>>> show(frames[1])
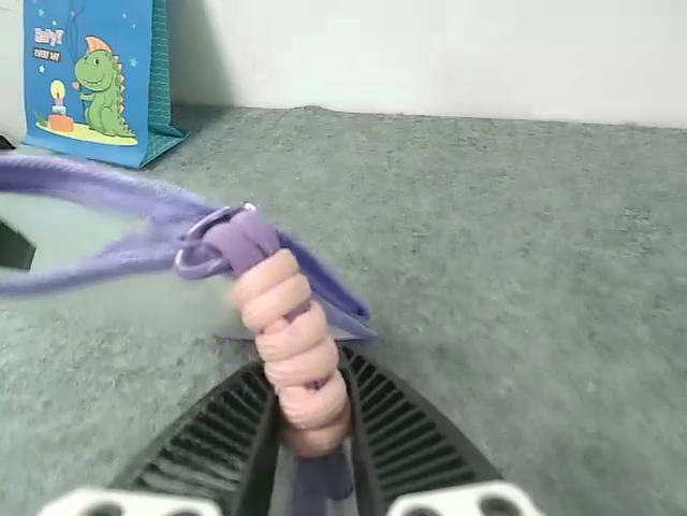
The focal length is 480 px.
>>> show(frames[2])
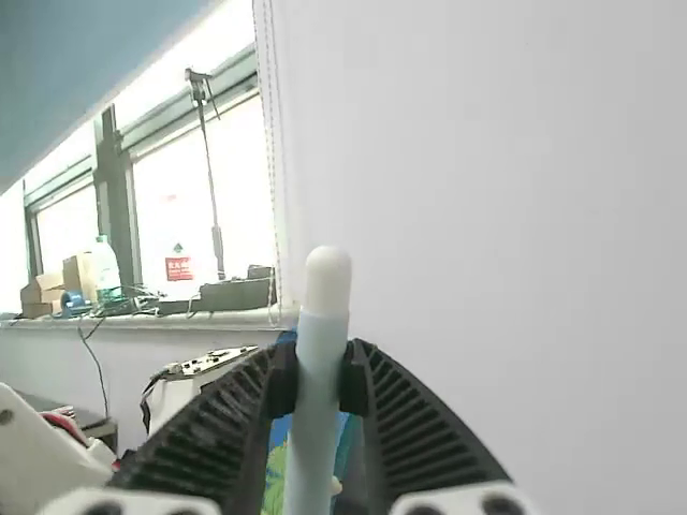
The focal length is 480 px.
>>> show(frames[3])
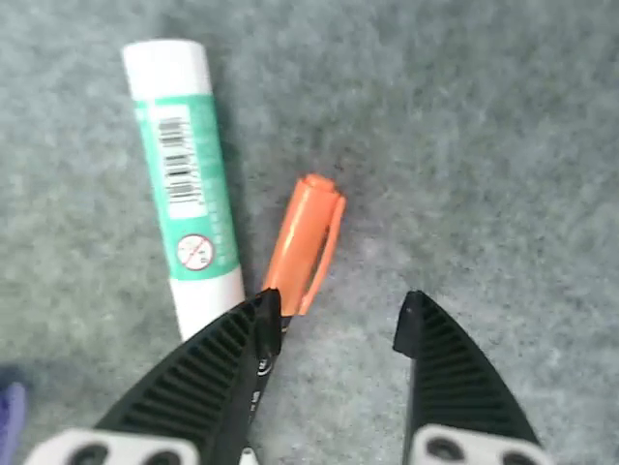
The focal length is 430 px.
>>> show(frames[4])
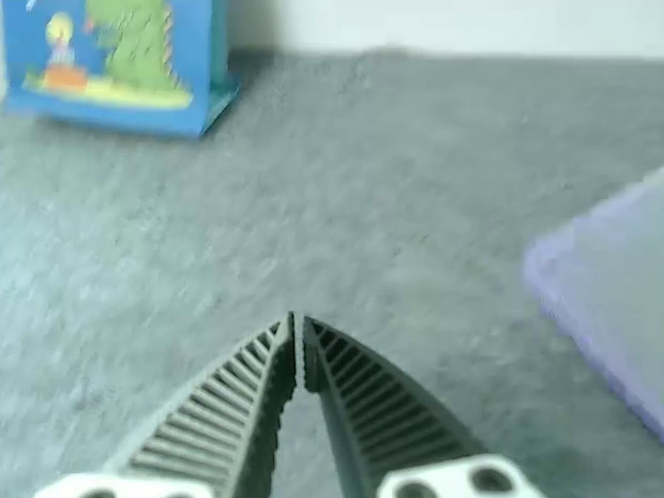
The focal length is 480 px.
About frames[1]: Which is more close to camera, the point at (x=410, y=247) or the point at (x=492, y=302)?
point at (x=492, y=302)

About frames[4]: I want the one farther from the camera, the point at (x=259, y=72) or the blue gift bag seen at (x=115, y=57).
point at (x=259, y=72)

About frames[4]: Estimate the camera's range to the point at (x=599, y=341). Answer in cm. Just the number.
25.6

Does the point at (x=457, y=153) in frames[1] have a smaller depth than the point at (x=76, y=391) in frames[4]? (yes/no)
No

